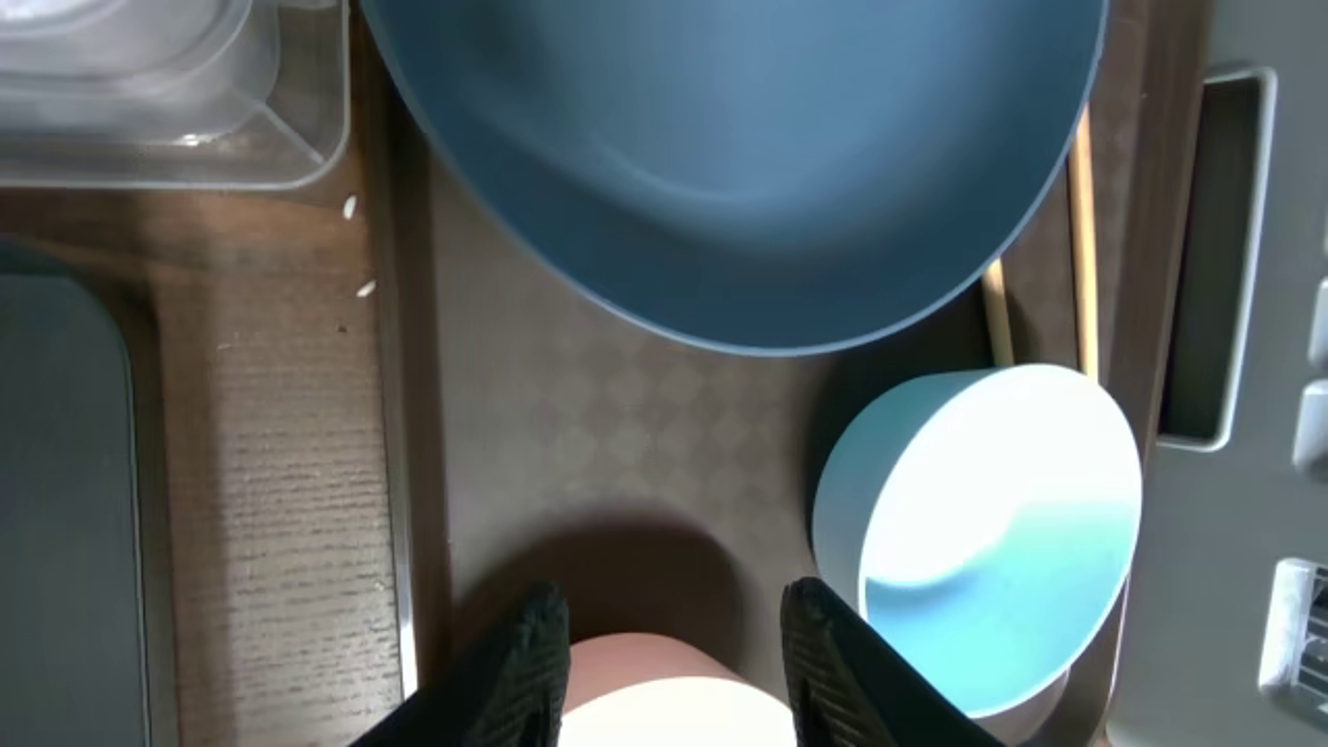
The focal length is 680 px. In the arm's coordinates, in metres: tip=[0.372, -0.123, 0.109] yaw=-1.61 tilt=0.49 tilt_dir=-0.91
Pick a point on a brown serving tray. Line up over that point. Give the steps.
Brown serving tray: at (606, 453)
Where the gripper would land: (519, 434)
Offset right in the picture ≈ 0.026 m
Offset up in the picture ≈ -0.008 m
Picture right, in the arm's axes = (cos(yaw), sin(yaw)) = (cos(-1.61), sin(-1.61)) = (-0.039, -0.999)
Picture up, in the arm's axes = (-sin(yaw), cos(yaw)) = (0.999, -0.039)
Move = offset right × picture right + offset up × picture up = 0.026 × (-0.039, -0.999) + (-0.008) × (0.999, -0.039) = (-0.009, -0.026) m
Goal = tip + move = (0.372, -0.123) + (-0.009, -0.026) = (0.363, -0.149) m
Length of the move = √((-0.009)² + (-0.026)²) = 0.028 m
Lined up before the move (within 0.02 m)? 0.028 ≥ 0.02, so no
